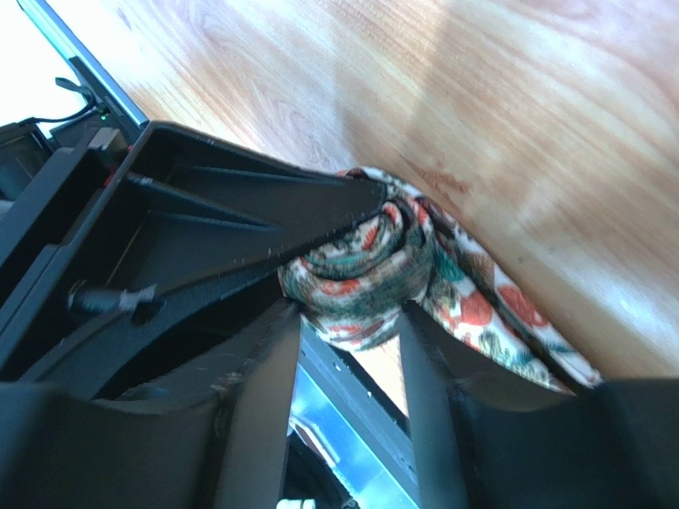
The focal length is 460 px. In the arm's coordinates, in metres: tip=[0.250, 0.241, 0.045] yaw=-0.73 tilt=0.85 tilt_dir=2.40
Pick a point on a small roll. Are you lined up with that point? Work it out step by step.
Small roll: pixel (361, 267)
Going straight down, the gripper lands at: (421, 249)
Gap right in the image ≈ 0.000 m
Gap up in the image ≈ 0.015 m, ignoring height (the point only appears below the landing spot because of the viewpoint)
Image right, in the arm's axes = (cos(yaw), sin(yaw)) = (cos(-0.73), sin(-0.73)) = (0.745, -0.667)
Image up, in the arm's axes = (-sin(yaw), cos(yaw)) = (0.667, 0.745)
Move = gap right × image right + gap up × image up = 0.000 × (0.745, -0.667) + 0.015 × (0.667, 0.745) = (0.010, 0.011) m
New position = tip + move = (0.250, 0.241) + (0.010, 0.011) = (0.260, 0.252) m
Length of the move = √(0.010² + 0.011²) = 0.015 m
Lined up (within 0.02 m)? 0.015 < 0.02, so yes
